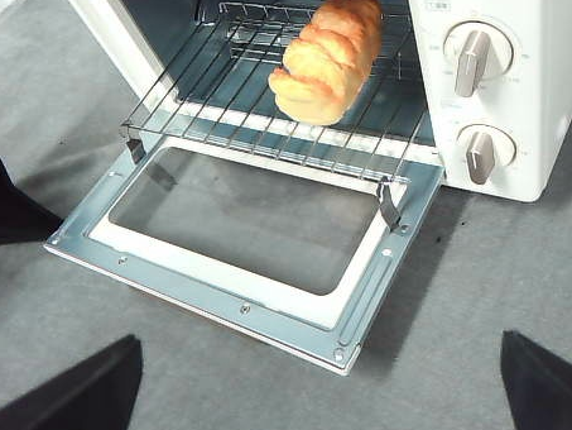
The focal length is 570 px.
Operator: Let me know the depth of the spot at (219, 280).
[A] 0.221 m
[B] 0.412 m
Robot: B
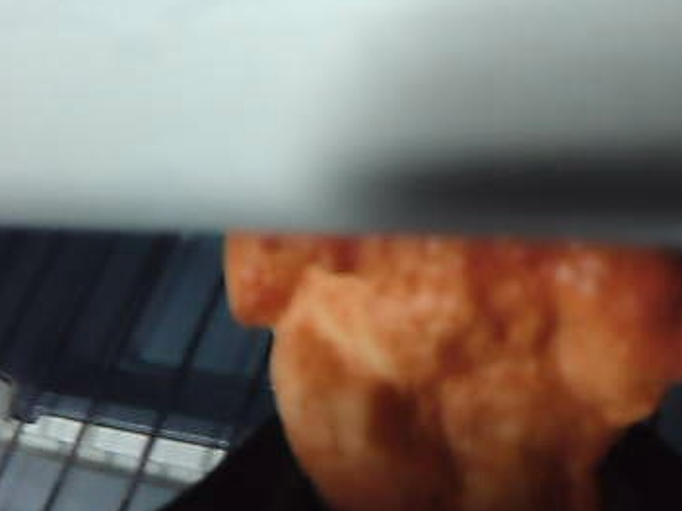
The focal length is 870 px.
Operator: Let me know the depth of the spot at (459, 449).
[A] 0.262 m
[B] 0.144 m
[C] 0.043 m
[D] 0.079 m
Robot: D
